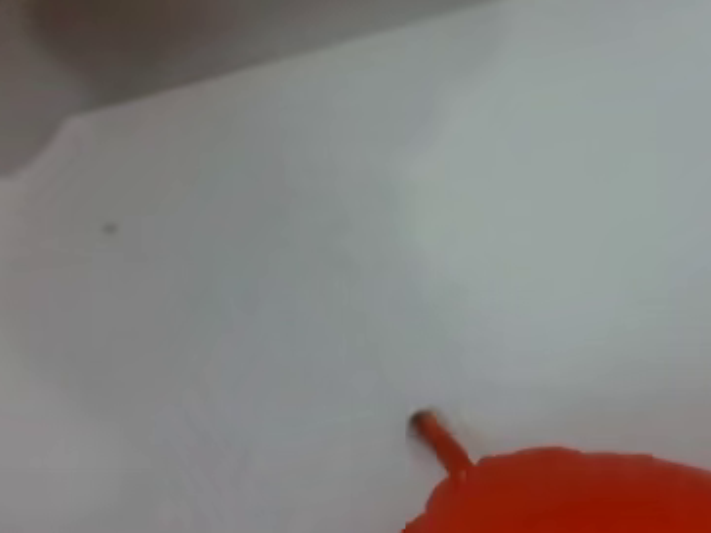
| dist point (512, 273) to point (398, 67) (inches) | 2.3 |
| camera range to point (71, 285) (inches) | 10.6 |
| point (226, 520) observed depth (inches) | 9.9 |
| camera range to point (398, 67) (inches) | 11.0 |
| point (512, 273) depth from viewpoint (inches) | 10.2 |
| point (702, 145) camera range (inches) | 10.4 |
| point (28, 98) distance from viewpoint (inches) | 11.3 |
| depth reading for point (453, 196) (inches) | 10.5 |
